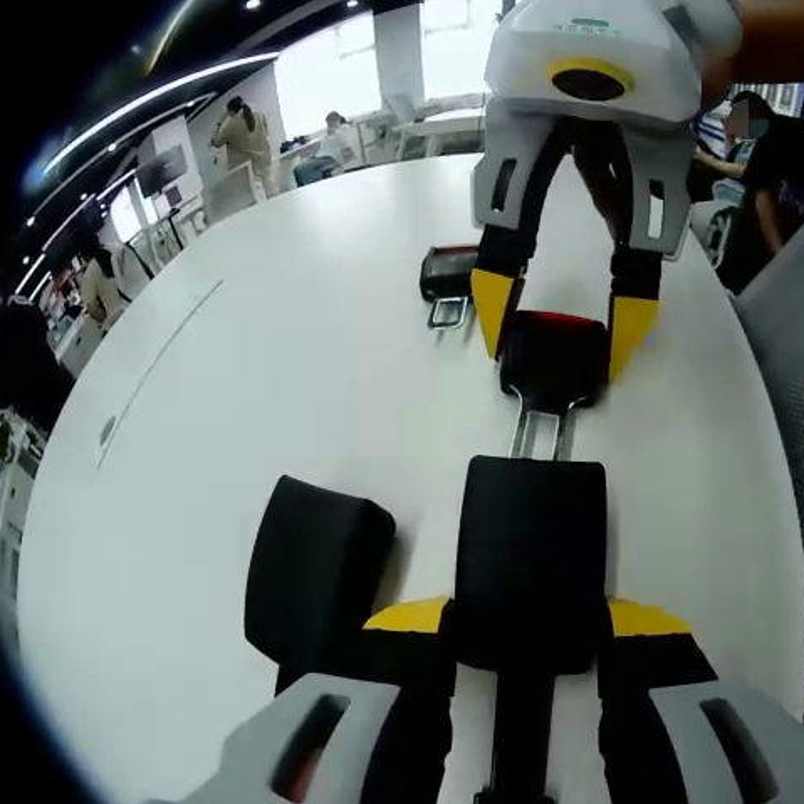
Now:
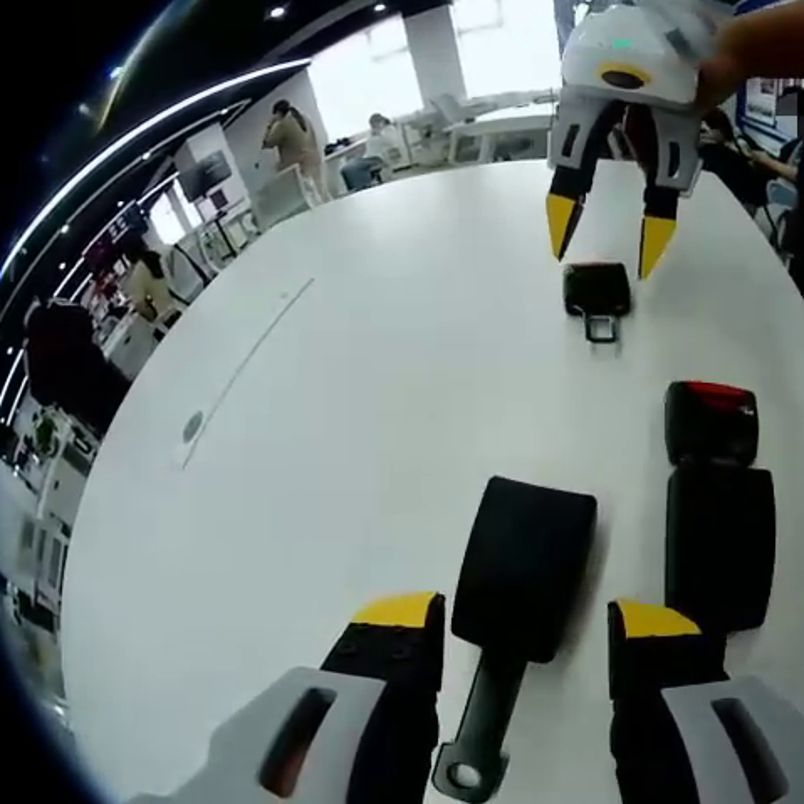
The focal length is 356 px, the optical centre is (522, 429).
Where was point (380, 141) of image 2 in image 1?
[334, 141]
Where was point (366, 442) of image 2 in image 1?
[222, 439]
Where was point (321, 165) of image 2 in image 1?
[272, 164]
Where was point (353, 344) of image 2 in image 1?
[233, 343]
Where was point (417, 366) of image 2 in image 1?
[276, 363]
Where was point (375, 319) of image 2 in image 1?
[256, 318]
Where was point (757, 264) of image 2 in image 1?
hidden
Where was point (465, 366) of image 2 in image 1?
[315, 361]
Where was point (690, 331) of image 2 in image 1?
hidden
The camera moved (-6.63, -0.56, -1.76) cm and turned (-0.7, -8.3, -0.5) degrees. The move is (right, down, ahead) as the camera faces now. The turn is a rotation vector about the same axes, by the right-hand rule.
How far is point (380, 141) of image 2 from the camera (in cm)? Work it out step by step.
In image 1: (334, 141)
Lens distortion: too large to triangulate
Estimated depth ≈ 257.2 cm
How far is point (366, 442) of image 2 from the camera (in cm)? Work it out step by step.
In image 1: (222, 439)
Lens distortion: too large to triangulate
Estimated depth ≈ 21.2 cm
